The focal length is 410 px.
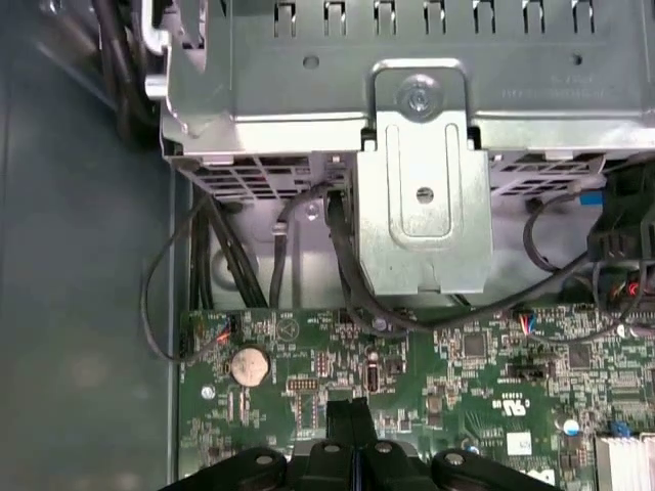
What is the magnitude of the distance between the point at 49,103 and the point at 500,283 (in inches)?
9.09

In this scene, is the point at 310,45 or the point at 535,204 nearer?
the point at 310,45

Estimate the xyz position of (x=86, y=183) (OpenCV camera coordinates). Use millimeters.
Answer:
(-87, -24, 147)

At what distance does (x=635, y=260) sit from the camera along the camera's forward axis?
0.16 metres

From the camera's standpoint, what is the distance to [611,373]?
0.726 feet

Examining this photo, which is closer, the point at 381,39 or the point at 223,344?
the point at 381,39

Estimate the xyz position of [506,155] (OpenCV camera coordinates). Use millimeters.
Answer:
(71, -37, 158)

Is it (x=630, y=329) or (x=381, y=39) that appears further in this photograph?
(x=630, y=329)

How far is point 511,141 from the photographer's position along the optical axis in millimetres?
151

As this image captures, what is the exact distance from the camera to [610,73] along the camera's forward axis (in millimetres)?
151

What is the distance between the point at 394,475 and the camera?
0.10 metres

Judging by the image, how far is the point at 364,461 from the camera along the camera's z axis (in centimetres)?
10.5

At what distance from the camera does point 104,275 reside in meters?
0.16

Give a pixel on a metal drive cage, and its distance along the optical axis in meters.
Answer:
(421, 194), 0.150 meters

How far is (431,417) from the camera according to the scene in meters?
0.22

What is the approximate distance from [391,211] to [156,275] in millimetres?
123

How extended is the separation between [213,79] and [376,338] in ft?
0.51

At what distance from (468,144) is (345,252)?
2.39 inches
